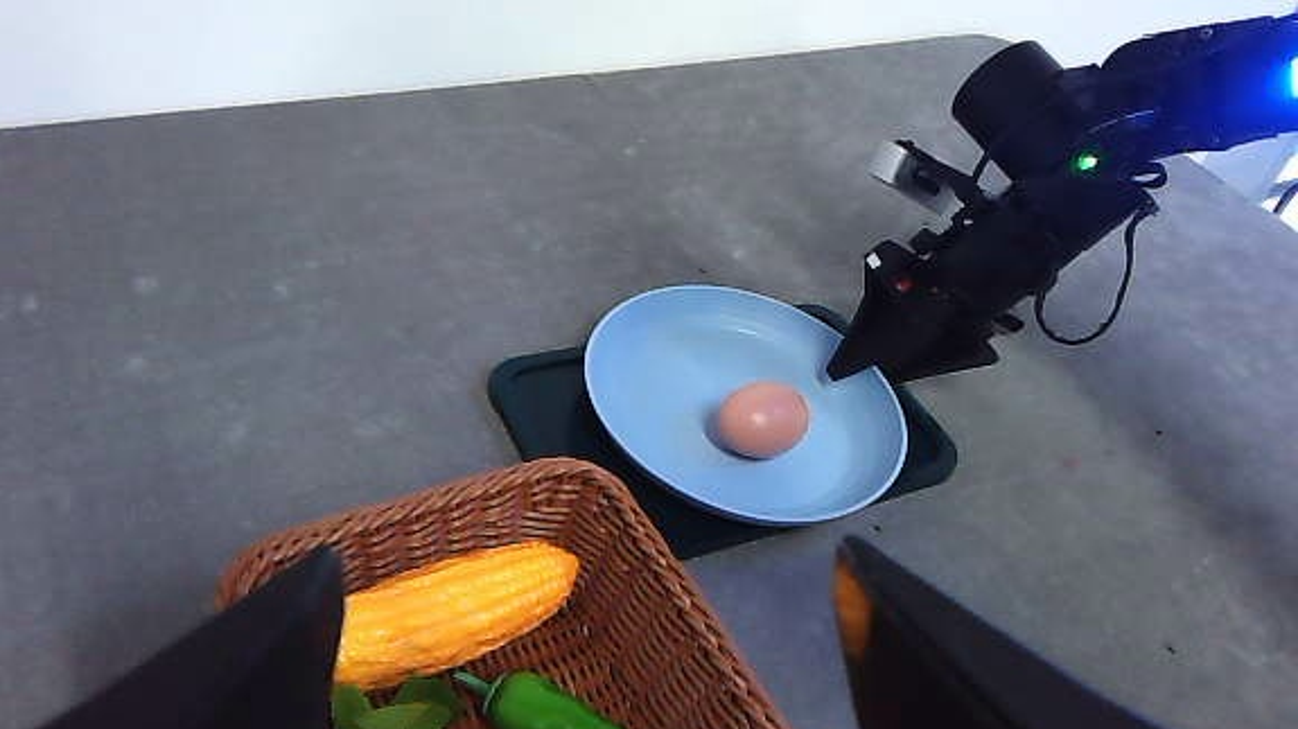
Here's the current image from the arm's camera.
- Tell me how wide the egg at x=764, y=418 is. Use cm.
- Around 5.6 cm.
